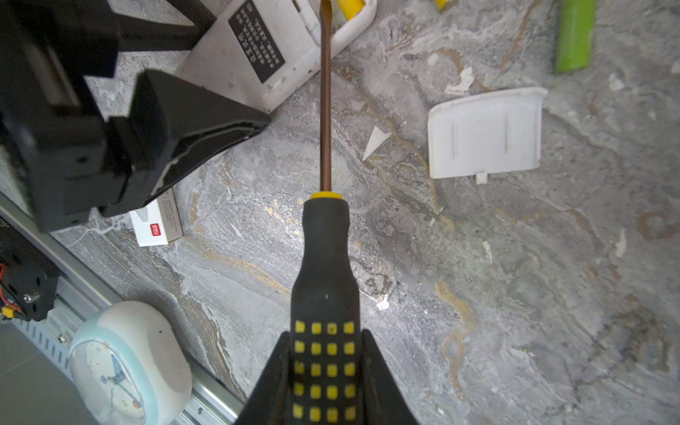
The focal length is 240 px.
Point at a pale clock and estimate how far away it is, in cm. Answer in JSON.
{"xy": [128, 363], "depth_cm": 17.5}
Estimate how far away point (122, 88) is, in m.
0.180
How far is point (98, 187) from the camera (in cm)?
7.8
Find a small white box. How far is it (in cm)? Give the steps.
Position in the image: (156, 220)
Opposite edges: (133, 227), (178, 213)
Apparent span = sqrt((178 - 133)**2 + (227 - 213)**2) = 47 px
Physical span ~ 3.4 cm
Depth = focal length * physical span / apparent span = 240 * 3.4 / 47 = 17.4 cm
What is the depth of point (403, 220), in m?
0.138
